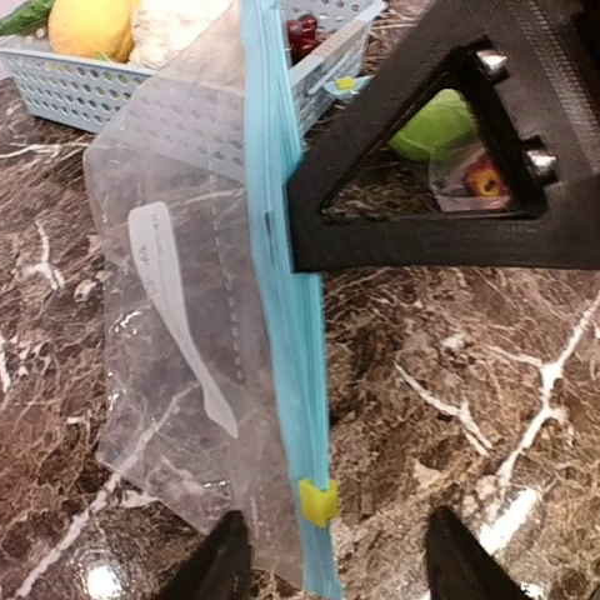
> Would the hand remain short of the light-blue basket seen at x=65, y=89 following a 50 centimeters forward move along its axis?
no
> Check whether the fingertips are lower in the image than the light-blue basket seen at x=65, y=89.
yes
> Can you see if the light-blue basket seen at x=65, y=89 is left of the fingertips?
yes
